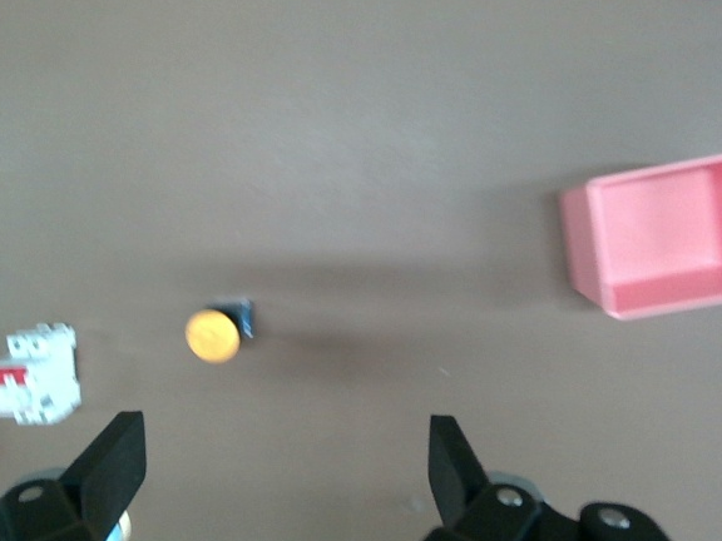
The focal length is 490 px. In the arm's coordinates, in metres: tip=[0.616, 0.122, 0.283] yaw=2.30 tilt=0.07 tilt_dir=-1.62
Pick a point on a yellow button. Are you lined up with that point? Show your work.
Yellow button: pixel (211, 331)
Spot straight below the gripper: (326, 295)
Offset right in the image ≈ -0.086 m
Offset up in the image ≈ -0.015 m
Image right, in the arm's axes = (cos(yaw), sin(yaw)) = (cos(2.30), sin(2.30)) = (-0.666, 0.746)
Image up, in the arm's axes = (-sin(yaw), cos(yaw)) = (-0.746, -0.666)
Move = offset right × image right + offset up × image up = -0.086 × (-0.666, 0.746) + (-0.015) × (-0.746, -0.666) = (0.068, -0.054) m
Target = tip + move = (0.616, 0.122) + (0.068, -0.054) = (0.684, 0.068) m
Distance to move = √(0.068² + (-0.054)²) = 0.087 m
Lined up (within 0.02 m)? 0.087 ≥ 0.02, so no
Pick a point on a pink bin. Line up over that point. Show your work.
Pink bin: pixel (642, 229)
Spot straight below the gripper: (326, 295)
Offset right in the image ≈ 0.286 m
Offset up in the image ≈ 0.059 m
Image right, in the arm's axes = (cos(yaw), sin(yaw)) = (cos(2.30), sin(2.30)) = (-0.666, 0.746)
Image up, in the arm's axes = (-sin(yaw), cos(yaw)) = (-0.746, -0.666)
Move = offset right × image right + offset up × image up = 0.286 × (-0.666, 0.746) + 0.059 × (-0.746, -0.666) = (-0.234, 0.174) m
Target = tip + move = (0.616, 0.122) + (-0.234, 0.174) = (0.382, 0.296) m
Distance to move = √((-0.234)² + 0.174²) = 0.292 m
Lined up already (within 0.02 m)? 0.292 ≥ 0.02, so no
